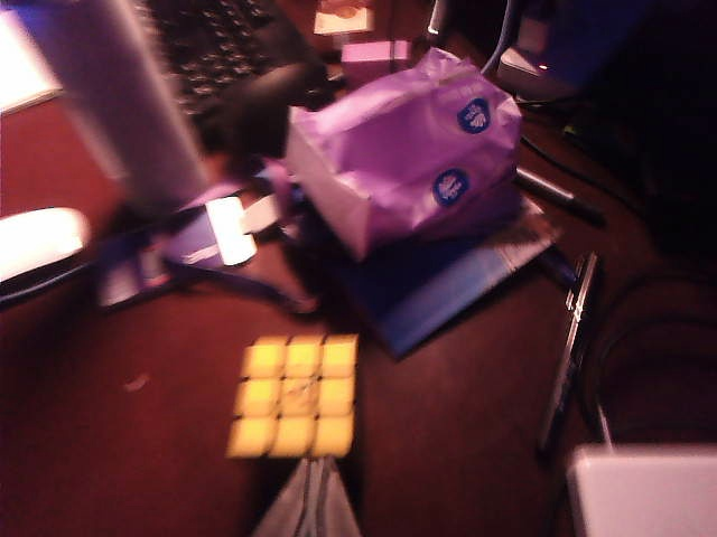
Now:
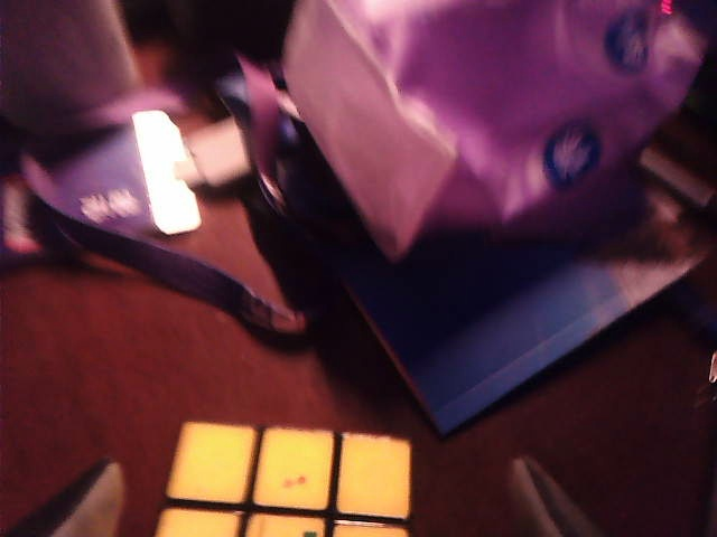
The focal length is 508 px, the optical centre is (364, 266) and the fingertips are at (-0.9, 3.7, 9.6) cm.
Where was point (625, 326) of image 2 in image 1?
[512, 282]
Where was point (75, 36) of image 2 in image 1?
[170, 161]
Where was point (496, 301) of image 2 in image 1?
[426, 278]
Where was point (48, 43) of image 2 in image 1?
[156, 167]
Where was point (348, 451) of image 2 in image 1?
[326, 349]
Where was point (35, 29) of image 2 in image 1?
[150, 163]
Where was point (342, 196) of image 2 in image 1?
[327, 230]
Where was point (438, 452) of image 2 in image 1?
[394, 369]
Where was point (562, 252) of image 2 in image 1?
[466, 243]
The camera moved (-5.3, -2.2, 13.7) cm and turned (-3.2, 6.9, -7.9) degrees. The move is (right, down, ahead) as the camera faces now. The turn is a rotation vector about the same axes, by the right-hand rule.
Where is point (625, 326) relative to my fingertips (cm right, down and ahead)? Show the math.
In image 1: (512, 282)
Lens distortion: small
With the camera's turn undone = (512, 282) rotated by (3.2, -6.9, 7.9) degrees = (446, 269)
Parallax in x = 446 - 625 = -179 px
Pixels from centre = 446 - 364 = 82 px
Depth = (focal length × move right - pixels from centre × move ahead) / parallax = (508 × (-5.3) - 82 × 13.7) / (-179) = (-2692.4 - 1123.4) / (-179) = -3815.8 / (-179) = 21.3 cm
Right of the camera = (x - centre x) × depth / focal length = (625 - 364) × 21.3 / 508 = 10.9 cm
Down from the camera = (y - centre y) × depth / focal length = (326 - 266) × 21.3 / 508 = 2.5 cm
From the fingertips = (right, down, depth) - fingertips = (10.9, 2.5, 21.3) - (-0.9, 3.7, 9.6) = (11.8, -1.2, 11.7) cm
Is that point where the fingertips would close? no
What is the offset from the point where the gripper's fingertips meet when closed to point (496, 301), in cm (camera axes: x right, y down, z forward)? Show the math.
In image 1: (426, 278)
Lens distortion: small
With the camera's turn undone = (426, 278) rotated by (3.2, -6.9, 7.9) degrees = (364, 254)
Parallax in x = 364 - 496 = -132 px
Pixels from centre = 364 - 364 = 0 px
Depth = (focal length × move right - pixels from centre × move ahead) / parallax = (508 × (-5.3) - 0 × 13.7) / (-132) = (-2692.4 - 0) / (-132) = -2692.4 / (-132) = 20.4 cm
Right of the camera = (x - centre x) × depth / focal length = (496 - 364) × 20.4 / 508 = 5.3 cm
Down from the camera = (y - centre y) × depth / focal length = (301 - 266) × 20.4 / 508 = 1.4 cm
From the fingertips = (right, down, depth) - fingertips = (5.3, 1.4, 20.4) - (-0.9, 3.7, 9.6) = (6.2, -2.3, 10.8) cm
Is that point where the fingertips would close? no
